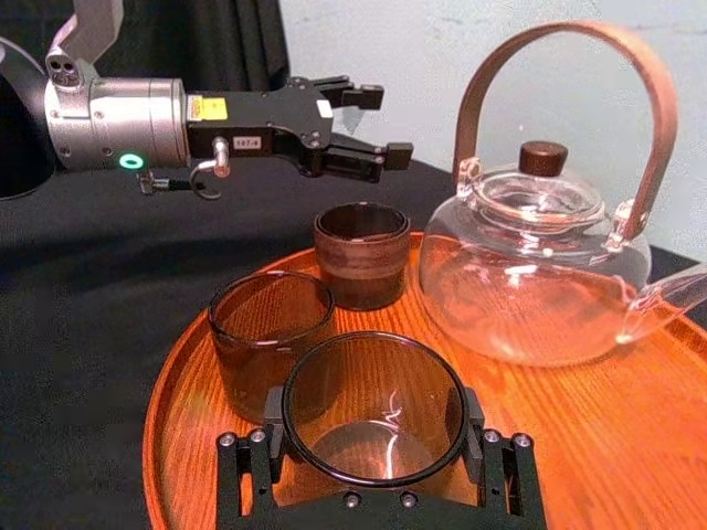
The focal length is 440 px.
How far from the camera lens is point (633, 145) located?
0.409 metres

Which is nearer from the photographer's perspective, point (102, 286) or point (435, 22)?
point (102, 286)

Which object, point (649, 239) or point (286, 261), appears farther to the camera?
point (649, 239)

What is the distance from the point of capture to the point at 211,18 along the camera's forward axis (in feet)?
2.799

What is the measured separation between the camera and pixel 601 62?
16.20 inches

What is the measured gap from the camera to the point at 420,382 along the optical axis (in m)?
0.187

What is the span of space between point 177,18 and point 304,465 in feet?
3.144

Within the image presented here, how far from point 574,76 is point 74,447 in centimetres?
51.5

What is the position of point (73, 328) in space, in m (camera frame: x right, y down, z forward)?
(-0.209, 0.042, 0.319)

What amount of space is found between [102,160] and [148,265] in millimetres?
141

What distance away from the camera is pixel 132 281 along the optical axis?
0.376 metres

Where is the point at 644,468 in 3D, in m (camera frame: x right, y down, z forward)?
(0.139, 0.095, 0.208)

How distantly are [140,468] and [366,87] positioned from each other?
30.6cm

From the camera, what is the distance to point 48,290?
36.5cm

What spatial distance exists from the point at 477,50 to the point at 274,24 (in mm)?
523

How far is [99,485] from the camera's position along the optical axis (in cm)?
21.0

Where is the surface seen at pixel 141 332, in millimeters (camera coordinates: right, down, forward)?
(-155, 44, 313)

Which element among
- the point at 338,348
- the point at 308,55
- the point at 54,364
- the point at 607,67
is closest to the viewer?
the point at 338,348

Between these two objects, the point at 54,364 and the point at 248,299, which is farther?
the point at 54,364

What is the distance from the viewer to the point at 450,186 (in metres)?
0.566

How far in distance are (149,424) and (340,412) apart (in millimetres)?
100

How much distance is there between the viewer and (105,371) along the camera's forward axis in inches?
10.97

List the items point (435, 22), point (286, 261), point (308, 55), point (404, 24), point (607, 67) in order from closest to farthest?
point (286, 261) → point (607, 67) → point (435, 22) → point (404, 24) → point (308, 55)
